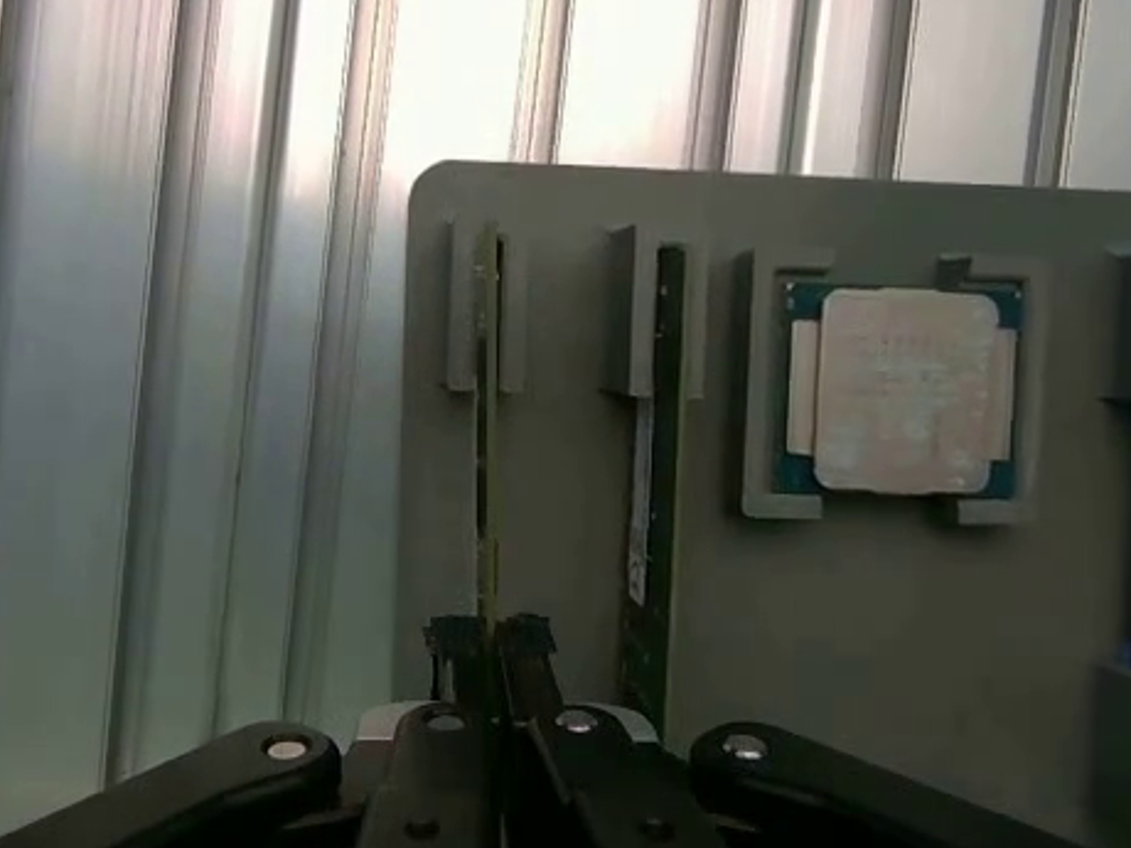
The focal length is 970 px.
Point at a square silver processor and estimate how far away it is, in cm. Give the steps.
Pixel: (908, 401)
Endpoints: (909, 291), (909, 495)
Size in the image = 495 − 291 = 204 px
Physical size ≈ 4.3 cm
Depth = focal length × physical size / size in the image = 970 × 4.3 / 204 = 20.4 cm
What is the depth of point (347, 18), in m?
0.222
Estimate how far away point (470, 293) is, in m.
0.203
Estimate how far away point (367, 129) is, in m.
0.223
